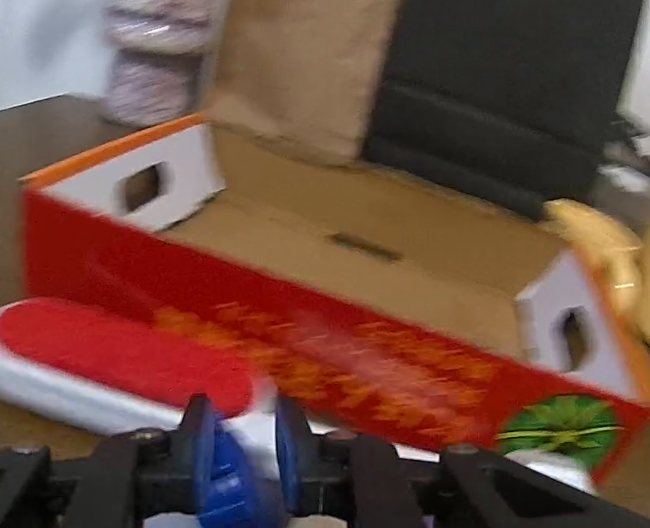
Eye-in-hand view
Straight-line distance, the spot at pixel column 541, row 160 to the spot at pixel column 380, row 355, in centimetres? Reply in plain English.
The 3D distance between the spot at pixel column 541, row 160 and the spot at pixel column 380, row 355 comes to 39.8 cm.
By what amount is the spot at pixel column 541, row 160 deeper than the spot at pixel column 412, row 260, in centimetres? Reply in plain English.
The range offset of the spot at pixel column 541, row 160 beyond the spot at pixel column 412, row 260 is 9.0 cm.
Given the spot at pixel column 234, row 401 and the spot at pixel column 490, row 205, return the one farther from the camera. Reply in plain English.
Of the spot at pixel column 234, row 401 and the spot at pixel column 490, row 205, the one sitting further away is the spot at pixel column 490, row 205.
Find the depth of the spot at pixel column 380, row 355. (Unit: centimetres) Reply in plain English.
From the viewpoint of this photo, the spot at pixel column 380, row 355 is 23.6 cm away.
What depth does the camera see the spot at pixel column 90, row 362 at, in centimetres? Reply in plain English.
The z-distance from the camera to the spot at pixel column 90, row 362 is 21.0 cm.
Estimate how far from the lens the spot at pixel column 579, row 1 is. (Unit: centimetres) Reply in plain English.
In camera coordinates, the spot at pixel column 579, row 1 has a depth of 47.9 cm.
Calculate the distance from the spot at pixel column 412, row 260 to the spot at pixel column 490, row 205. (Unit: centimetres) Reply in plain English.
The Euclidean distance from the spot at pixel column 412, row 260 to the spot at pixel column 490, row 205 measures 16.7 cm.
